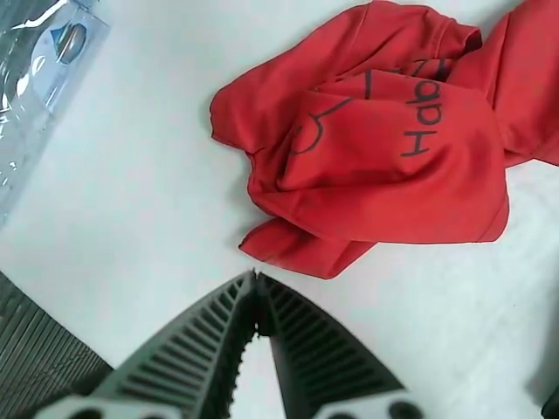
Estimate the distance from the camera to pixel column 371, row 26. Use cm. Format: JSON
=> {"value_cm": 25.0}
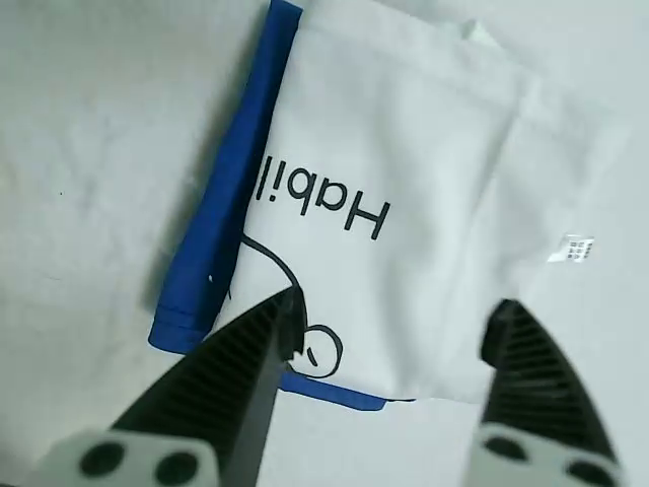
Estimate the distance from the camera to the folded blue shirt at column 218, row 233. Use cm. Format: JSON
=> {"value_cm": 20.7}
